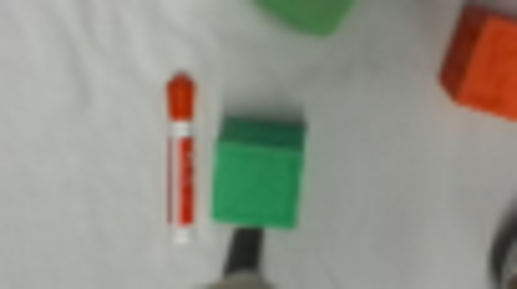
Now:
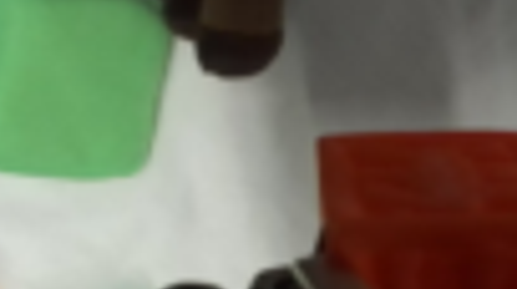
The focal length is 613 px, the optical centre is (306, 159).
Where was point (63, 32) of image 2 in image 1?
out of view
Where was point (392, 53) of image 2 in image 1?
[503, 5]
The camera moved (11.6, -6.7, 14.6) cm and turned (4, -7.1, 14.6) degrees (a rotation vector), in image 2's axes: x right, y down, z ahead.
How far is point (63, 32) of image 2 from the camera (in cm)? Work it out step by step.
In image 1: out of view, so can't triangulate
Estimated depth ≈ 21.0 cm
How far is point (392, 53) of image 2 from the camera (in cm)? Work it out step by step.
In image 1: (503, 5)
Lens distortion: small
Corrected for the turn = (503, 5) rotated by (-4, 7.1, -14.6) degrees = (543, -12)
Parallax in x = 543 − 392 = 151 px
Pixels from centre = 543 − 306 = 237 px
Depth = (focal length × move right − pixels from centre × move ahead) ÷ parallax = (613 × 11.6 − 237 × 14.6) ÷ 151 = (7110.8 − 3460.2) ÷ 151 = 3650.6 ÷ 151 = 24.2 cm
